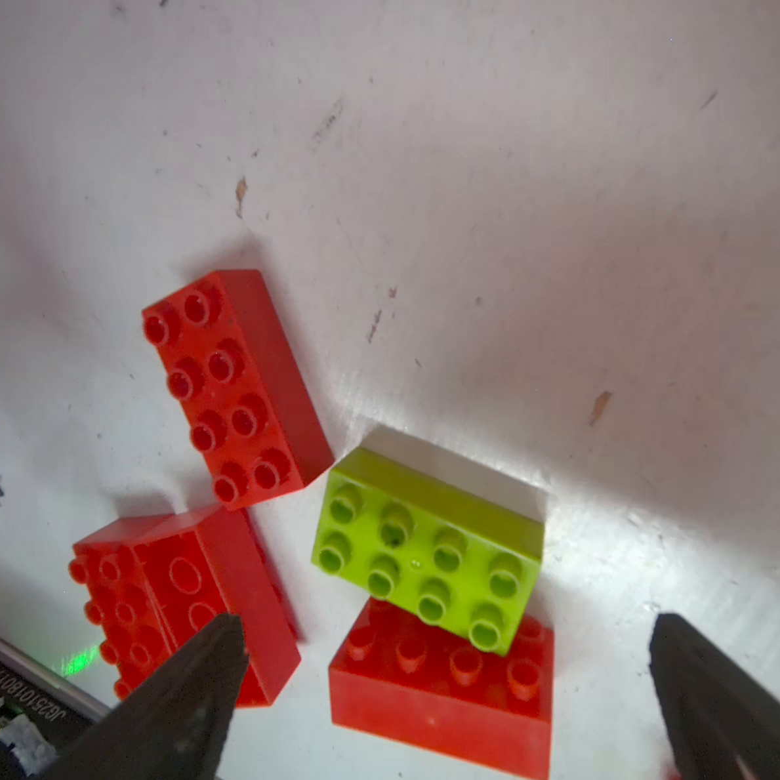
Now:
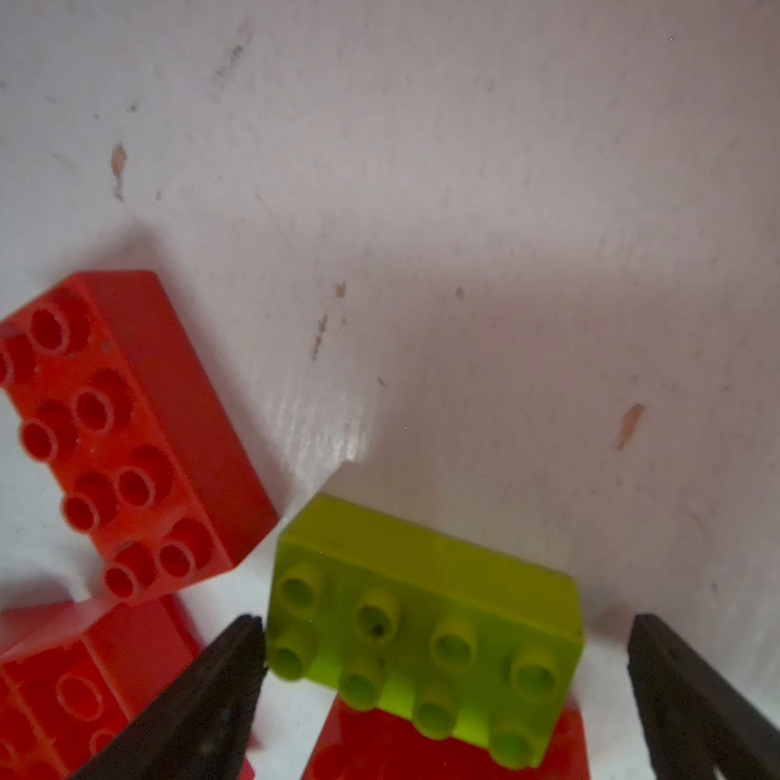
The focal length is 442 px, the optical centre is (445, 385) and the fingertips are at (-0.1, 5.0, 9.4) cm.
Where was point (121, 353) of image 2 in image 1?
[239, 328]
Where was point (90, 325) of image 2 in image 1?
[221, 307]
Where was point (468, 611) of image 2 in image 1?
[461, 534]
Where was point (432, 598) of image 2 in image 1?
[436, 523]
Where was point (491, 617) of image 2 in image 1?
[479, 537]
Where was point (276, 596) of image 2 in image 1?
[324, 513]
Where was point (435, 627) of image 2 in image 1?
[435, 542]
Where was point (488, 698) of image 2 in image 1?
[470, 598]
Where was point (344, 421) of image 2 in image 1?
[389, 389]
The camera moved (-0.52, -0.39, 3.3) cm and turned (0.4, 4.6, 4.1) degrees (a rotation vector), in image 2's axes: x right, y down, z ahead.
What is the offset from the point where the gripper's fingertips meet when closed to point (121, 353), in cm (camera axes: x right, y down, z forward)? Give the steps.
Match in image 1: (239, 328)
Lens distortion: small
With the camera's turn undone = (239, 328) rotated by (-0.4, -4.6, -4.1) degrees = (191, 346)
Disparity in x = 191 - 121 = 70 px
Pixels from centre = 191 - 445 = -254 px
Depth = (focal length * move right - pixels from centre * move ahead) / disparity = (442 * (-0.52) - (-254) * 3.3) / 70 = (-229.84 - (-838.2)) / 70 = 608.36 / 70 = 8.7 cm
Right of the camera = (x - centre x) * depth / focal length = (121 - 445) * 8.7 / 442 = -6.4 cm
Down from the camera = (y - centre y) * depth / focal length = (353 - 385) * 8.7 / 442 = -0.6 cm
Offset = (right, down, depth) - fingertips = (-6.4, -0.6, 8.7) - (-0.1, 5.0, 9.4) = (-6.3, -5.6, -0.7) cm
If I closed now, would that point be between the fingertips? no
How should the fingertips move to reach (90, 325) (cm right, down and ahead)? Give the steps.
Match in image 1: (221, 307)
Lens distortion: small
With the camera's turn undone = (221, 307) rotated by (-0.4, -4.6, -4.1) degrees = (169, 325)
Disparity in x = 169 - 90 = 79 px
Pixels from centre = 169 - 445 = -276 px
Depth = (focal length * move right - pixels from centre * move ahead) / disparity = (442 * (-0.52) - (-276) * 3.3) / 79 = (-229.84 - (-910.8)) / 79 = 680.96 / 79 = 8.6 cm
Right of the camera = (x - centre x) * depth / focal length = (90 - 445) * 8.6 / 442 = -6.9 cm
Down from the camera = (y - centre y) * depth / focal length = (325 - 385) * 8.6 / 442 = -1.2 cm
Offset = (right, down, depth) - fingertips = (-6.9, -1.2, 8.6) - (-0.1, 5.0, 9.4) = (-6.8, -6.2, -0.8) cm
If I closed now, would that point be between the fingertips? no
